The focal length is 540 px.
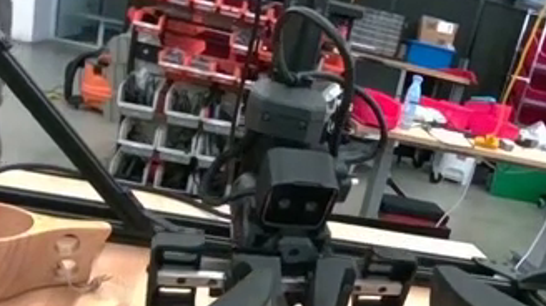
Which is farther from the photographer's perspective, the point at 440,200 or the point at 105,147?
the point at 440,200

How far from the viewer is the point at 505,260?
2962 millimetres

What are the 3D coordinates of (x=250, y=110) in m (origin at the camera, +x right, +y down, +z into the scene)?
(-0.016, -0.030, 0.399)

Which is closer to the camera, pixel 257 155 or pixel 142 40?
pixel 257 155

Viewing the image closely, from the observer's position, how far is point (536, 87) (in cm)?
391.4

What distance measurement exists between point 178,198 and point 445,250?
15.59 inches

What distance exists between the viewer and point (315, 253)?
35.1 centimetres

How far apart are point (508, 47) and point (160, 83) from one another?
3.021 meters

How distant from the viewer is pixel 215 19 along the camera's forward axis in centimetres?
227.6

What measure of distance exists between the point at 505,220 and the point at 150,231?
3515 mm

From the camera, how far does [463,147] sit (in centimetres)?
221.0

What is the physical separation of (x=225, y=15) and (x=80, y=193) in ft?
5.474

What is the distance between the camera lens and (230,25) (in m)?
2.296

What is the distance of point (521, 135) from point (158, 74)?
1.733 m

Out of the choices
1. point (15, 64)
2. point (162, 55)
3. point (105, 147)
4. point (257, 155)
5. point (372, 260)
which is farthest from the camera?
point (105, 147)

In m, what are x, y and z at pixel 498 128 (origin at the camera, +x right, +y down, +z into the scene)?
(1.043, -0.110, 2.454)

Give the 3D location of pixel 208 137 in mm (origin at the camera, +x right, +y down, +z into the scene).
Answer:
(-262, -61, 2263)

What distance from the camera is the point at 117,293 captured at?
0.520 m

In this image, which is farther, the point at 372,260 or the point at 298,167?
the point at 372,260

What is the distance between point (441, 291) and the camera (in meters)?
0.095

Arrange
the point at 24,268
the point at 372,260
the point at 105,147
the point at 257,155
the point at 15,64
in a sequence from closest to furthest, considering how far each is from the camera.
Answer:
the point at 372,260 < the point at 257,155 < the point at 24,268 < the point at 15,64 < the point at 105,147

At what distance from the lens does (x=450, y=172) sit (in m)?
4.158

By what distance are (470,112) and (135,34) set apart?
60.38 inches
